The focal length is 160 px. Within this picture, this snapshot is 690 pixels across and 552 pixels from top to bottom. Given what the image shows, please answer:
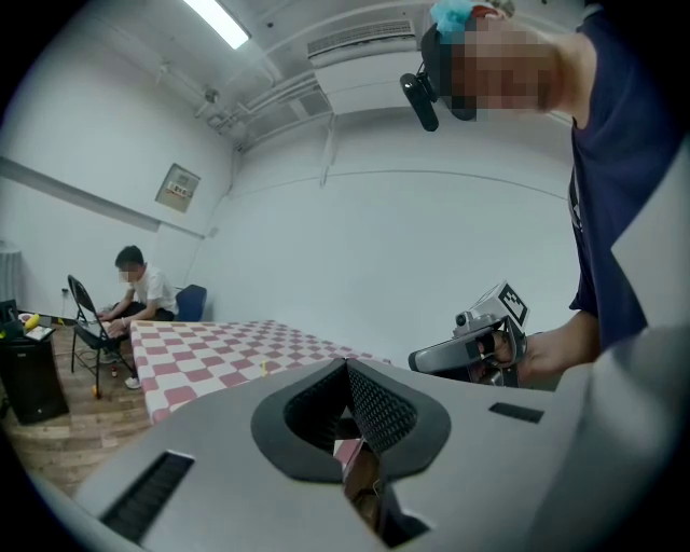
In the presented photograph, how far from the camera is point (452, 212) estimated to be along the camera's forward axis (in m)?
0.956

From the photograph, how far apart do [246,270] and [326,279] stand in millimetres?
959

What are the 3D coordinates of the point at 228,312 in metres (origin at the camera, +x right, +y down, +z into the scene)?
(-1.308, 0.396, 1.578)

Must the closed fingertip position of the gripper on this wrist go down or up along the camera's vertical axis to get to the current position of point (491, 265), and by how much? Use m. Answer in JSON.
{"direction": "up", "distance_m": 0.124}

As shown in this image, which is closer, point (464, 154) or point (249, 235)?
point (464, 154)

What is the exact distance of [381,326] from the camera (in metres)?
1.013

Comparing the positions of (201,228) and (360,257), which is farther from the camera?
(201,228)

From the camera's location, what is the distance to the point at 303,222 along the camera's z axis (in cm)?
137.3

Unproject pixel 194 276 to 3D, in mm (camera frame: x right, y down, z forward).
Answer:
(-2107, -5, 1808)

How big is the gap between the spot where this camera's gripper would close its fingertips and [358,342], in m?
1.018

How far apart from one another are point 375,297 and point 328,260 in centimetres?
45.1

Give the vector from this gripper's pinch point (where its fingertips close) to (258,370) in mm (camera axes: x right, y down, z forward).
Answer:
(-336, 302, 415)

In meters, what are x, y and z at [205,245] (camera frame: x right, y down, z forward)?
(-2.028, -0.461, 1.923)

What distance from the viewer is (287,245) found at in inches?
54.88

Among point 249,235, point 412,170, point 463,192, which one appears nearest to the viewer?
point 463,192

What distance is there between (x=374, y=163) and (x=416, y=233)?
756 millimetres

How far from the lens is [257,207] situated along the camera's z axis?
1671 mm

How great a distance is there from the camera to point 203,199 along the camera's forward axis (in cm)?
177.9

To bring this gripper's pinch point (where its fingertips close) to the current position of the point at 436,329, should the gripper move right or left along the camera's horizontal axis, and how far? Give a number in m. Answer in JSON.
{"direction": "right", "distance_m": 0.550}

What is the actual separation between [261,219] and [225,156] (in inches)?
63.42

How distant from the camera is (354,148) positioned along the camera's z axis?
52.92 inches

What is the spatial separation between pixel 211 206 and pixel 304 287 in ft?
6.943

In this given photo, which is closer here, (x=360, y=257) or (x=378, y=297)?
(x=378, y=297)

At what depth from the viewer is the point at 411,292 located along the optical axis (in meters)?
0.981

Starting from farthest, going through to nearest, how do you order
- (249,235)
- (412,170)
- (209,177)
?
(209,177) > (249,235) > (412,170)

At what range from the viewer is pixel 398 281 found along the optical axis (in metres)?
1.021

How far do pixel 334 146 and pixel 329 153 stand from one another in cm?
16.3
